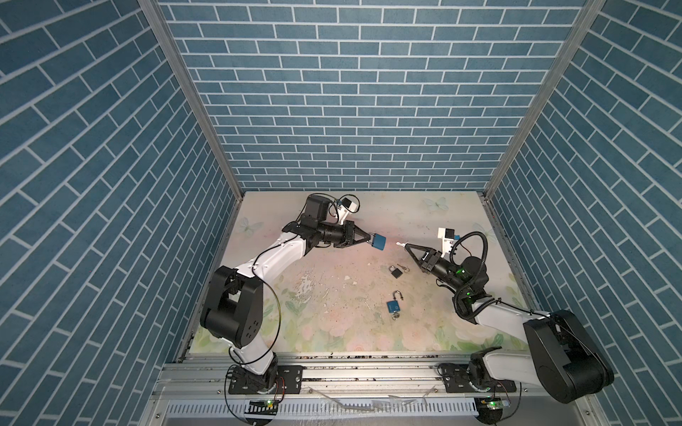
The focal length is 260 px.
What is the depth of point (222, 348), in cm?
81.4
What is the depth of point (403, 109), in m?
0.950
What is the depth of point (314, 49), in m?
0.800
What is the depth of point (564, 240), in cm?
82.6
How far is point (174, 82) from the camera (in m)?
0.827
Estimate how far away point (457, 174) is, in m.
1.189
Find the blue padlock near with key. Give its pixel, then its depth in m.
(393, 306), 0.883 m
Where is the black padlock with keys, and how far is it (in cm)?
(396, 272), 97.6 cm
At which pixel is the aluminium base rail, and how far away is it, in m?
(339, 389), 0.746 m
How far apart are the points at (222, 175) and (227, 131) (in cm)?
21.0
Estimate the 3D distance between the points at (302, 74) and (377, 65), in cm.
24.5
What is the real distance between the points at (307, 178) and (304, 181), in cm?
2.4
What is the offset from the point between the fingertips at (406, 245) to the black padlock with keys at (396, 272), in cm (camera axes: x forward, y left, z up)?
17.8, 0.0, -12.1
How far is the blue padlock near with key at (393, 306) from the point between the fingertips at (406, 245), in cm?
23.4
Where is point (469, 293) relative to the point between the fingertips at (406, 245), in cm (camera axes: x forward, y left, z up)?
-11.7, -14.2, -11.2
